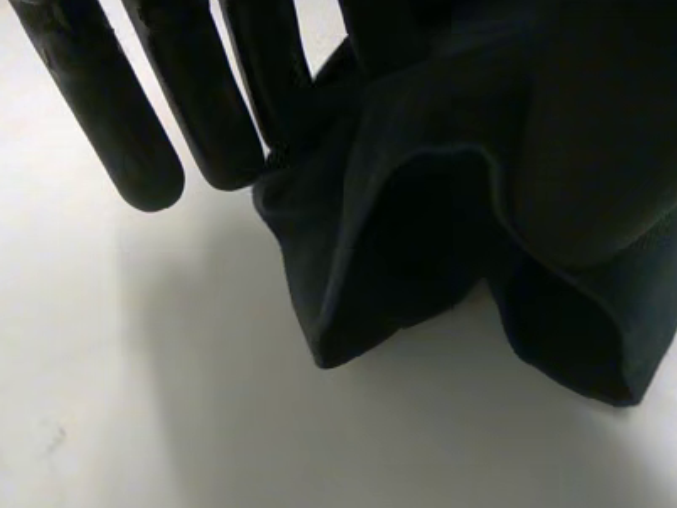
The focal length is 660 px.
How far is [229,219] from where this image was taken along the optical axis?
20.4 centimetres

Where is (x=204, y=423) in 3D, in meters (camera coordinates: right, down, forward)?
(-0.030, 0.038, 0.152)

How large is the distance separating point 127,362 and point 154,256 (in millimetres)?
40

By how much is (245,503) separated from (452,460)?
4.2cm

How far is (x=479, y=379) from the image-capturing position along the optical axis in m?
0.138

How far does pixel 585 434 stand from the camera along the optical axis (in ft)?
0.404

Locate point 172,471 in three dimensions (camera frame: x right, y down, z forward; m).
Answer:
(-0.036, 0.047, 0.144)

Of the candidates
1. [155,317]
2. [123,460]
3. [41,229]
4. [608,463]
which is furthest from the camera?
[41,229]

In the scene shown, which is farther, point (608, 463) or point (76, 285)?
point (76, 285)

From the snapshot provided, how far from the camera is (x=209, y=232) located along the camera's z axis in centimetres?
20.2

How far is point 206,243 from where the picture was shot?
19.9cm

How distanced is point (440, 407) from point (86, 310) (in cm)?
11.1

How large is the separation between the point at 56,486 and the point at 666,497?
12.6cm

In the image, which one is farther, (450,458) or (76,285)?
(76,285)

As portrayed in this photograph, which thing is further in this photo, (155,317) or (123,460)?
(155,317)

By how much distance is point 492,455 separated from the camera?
0.126m

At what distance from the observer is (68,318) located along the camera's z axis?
0.192 meters

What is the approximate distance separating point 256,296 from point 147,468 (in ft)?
0.166

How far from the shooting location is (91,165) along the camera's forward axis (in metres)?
0.255

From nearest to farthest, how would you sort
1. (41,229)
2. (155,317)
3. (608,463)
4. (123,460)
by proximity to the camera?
(608,463) < (123,460) < (155,317) < (41,229)

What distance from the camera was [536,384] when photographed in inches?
5.25

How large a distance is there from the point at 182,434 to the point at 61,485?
29mm

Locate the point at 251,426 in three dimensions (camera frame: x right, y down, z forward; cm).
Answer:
(-1.9, 3.8, 14.7)
